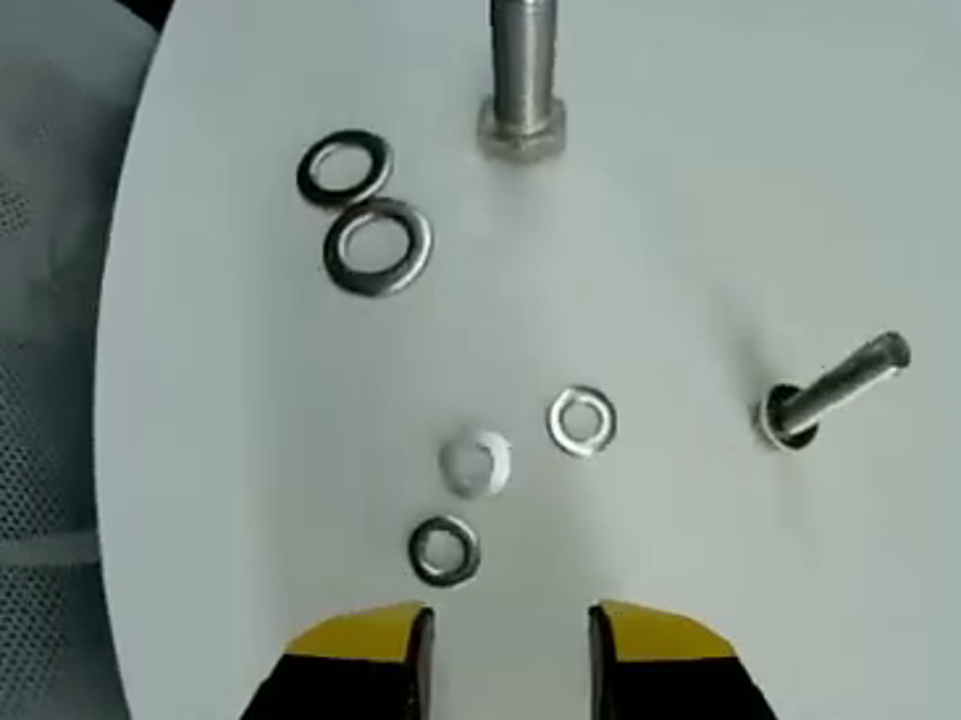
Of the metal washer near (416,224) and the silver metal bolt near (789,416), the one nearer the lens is the silver metal bolt.
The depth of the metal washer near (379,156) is 7.3 inches.
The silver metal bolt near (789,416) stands 2.3 inches high.
